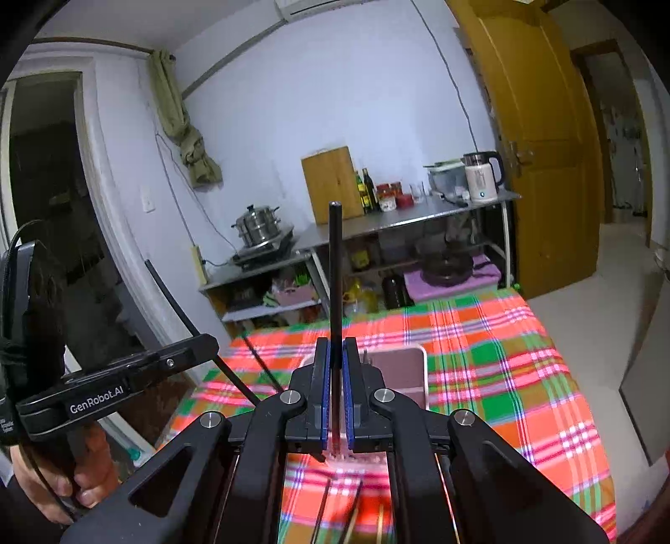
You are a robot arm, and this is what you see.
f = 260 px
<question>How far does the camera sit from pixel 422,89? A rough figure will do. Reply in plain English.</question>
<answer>From the look of it, pixel 422,89 is 117 centimetres from the camera.</answer>
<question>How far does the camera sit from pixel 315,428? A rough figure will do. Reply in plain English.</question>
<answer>From the look of it, pixel 315,428 is 7 centimetres from the camera.</answer>
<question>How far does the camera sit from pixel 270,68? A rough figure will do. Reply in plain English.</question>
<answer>From the look of it, pixel 270,68 is 122 centimetres from the camera.</answer>
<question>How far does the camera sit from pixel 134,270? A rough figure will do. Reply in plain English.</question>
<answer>From the look of it, pixel 134,270 is 104 centimetres from the camera.</answer>
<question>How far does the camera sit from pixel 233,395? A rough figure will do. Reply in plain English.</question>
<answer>From the look of it, pixel 233,395 is 47 centimetres from the camera.</answer>
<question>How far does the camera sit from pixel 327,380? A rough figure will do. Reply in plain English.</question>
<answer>From the look of it, pixel 327,380 is 9 centimetres from the camera.</answer>
